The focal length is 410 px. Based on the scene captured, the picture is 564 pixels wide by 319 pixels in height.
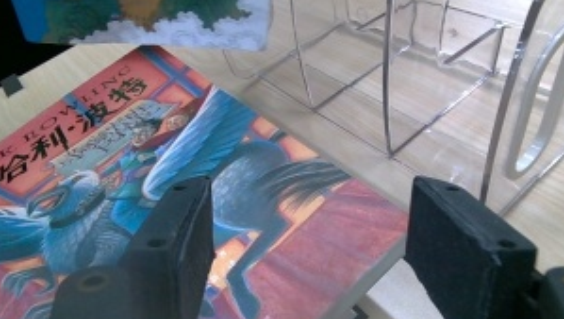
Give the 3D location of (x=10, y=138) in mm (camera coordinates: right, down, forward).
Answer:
(-185, -14, 276)

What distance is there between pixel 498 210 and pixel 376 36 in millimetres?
212

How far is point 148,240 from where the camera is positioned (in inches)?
2.83

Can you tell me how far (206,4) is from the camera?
0.279 m

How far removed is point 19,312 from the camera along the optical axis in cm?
17.9

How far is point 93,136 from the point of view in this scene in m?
0.253

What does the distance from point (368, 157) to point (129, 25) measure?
190 millimetres

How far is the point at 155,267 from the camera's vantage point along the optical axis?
0.068m

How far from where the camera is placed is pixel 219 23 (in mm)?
285

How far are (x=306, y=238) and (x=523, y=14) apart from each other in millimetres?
321

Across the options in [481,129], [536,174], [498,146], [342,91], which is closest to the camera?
[498,146]

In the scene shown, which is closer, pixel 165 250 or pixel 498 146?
pixel 165 250

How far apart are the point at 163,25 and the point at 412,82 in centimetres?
19.6

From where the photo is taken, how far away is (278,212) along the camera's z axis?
0.182 meters

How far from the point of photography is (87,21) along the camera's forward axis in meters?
0.283

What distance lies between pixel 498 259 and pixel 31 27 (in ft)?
1.051

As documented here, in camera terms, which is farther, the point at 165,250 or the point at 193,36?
the point at 193,36

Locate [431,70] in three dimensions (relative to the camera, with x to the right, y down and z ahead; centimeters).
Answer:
(12.2, -7.2, 34.1)

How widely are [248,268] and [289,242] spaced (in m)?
0.020

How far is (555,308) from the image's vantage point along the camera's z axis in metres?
0.062

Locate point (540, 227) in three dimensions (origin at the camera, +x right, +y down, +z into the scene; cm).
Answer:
(14.5, 3.8, 23.0)

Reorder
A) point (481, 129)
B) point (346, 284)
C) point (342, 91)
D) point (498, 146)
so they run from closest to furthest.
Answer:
point (346, 284) < point (498, 146) < point (481, 129) < point (342, 91)

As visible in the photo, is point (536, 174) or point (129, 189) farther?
point (536, 174)
